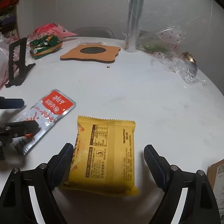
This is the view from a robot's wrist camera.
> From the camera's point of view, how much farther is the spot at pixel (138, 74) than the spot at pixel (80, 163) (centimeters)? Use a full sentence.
Subtracting the depth of the spot at pixel (80, 163) from that of the spot at pixel (138, 74) gives 16.4 centimetres.
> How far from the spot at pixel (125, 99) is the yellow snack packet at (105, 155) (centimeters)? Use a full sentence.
The distance from the yellow snack packet at (105, 155) to the spot at pixel (125, 99) is 11.4 centimetres.
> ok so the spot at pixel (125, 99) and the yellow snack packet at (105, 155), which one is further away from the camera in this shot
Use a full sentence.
Comparing the spot at pixel (125, 99) with the yellow snack packet at (105, 155), the object at greater depth is the spot at pixel (125, 99).
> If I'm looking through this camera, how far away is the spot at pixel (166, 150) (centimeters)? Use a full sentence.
The depth of the spot at pixel (166, 150) is 13.2 centimetres.
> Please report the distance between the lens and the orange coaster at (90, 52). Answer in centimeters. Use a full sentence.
By my estimate, the orange coaster at (90, 52) is 31.9 centimetres from the camera.
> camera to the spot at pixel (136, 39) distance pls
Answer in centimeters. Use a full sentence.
By my estimate, the spot at pixel (136, 39) is 34.2 centimetres from the camera.
